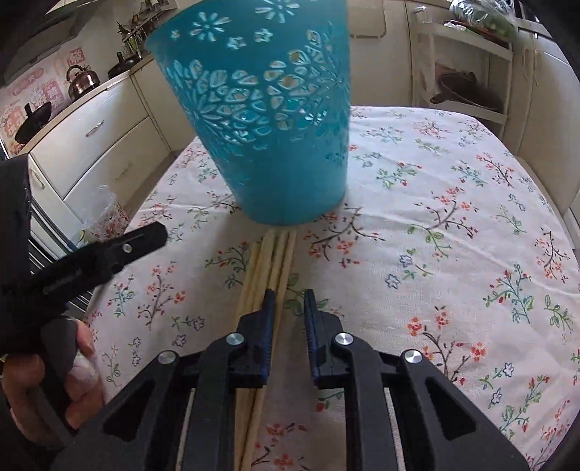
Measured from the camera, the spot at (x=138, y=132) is 1007 mm away.
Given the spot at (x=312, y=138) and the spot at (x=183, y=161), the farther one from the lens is the spot at (x=183, y=161).
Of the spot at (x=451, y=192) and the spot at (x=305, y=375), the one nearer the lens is the spot at (x=305, y=375).
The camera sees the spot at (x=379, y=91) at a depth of 752 mm.
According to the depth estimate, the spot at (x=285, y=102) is 93 mm from the camera.
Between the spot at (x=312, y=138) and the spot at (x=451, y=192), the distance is 138 mm.
